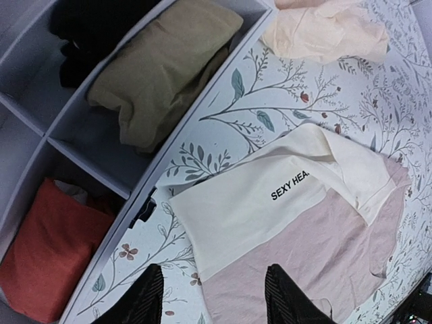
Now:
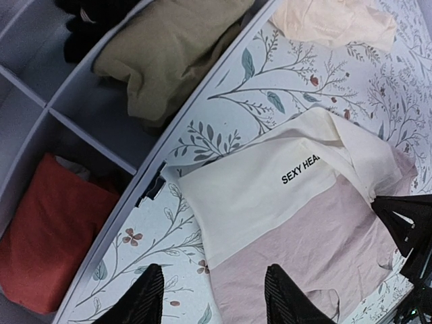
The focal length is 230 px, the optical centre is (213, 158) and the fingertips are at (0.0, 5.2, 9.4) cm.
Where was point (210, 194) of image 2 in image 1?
[201, 212]
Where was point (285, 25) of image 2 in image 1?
[275, 44]
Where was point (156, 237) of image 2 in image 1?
[151, 252]
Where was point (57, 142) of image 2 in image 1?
[55, 166]
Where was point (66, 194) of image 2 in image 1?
[65, 215]
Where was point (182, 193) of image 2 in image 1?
[174, 211]
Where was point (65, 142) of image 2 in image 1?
[63, 166]
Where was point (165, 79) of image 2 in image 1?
[154, 108]
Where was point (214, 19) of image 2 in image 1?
[201, 46]
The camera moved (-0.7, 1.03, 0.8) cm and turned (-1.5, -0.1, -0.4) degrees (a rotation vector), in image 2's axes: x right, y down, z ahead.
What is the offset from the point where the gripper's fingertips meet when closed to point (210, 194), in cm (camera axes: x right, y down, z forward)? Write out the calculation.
Same point in image 1: (201, 212)
Lens distortion: small
Corrected for the turn = (201, 212) rotated by (1.5, 0.1, 0.4) degrees = (201, 206)
Parallax in y = 206 − 194 = 12 px
Pixels from centre = 206 − 158 = 48 px
Depth = (focal length × move down − pixels from centre × move ahead) / parallax = (230 × 1.03 − 48 × 0.8) / 12 = (236.9 − 38.4) / 12 = 198.5 / 12 = 16.5 cm
Right of the camera = (x − centre x) × depth / focal length = (210 − 213) × 16.5 / 230 = -0.2 cm
Down from the camera = (y − centre y) × depth / focal length = (194 − 158) × 16.5 / 230 = 2.6 cm
From the fingertips = (right, down, depth) − fingertips = (-0.2, 2.6, 16.5) − (0.0, 5.2, 9.4) = (-0.2, -2.6, 7.1) cm
Would the fingertips close on that exact spot? no
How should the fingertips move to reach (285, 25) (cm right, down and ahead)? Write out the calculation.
Same point in image 1: (275, 44)
Lens distortion: too large to triangulate
Depth by eye ≈ 17.4 cm
Right of the camera ≈ 6.4 cm
Down from the camera ≈ -11.8 cm
From the fingertips = (right, down, depth) − fingertips = (6.4, -11.8, 17.4) − (0.0, 5.2, 9.4) = (6.4, -17.0, 8.0) cm
Would the fingertips close on that exact spot? no
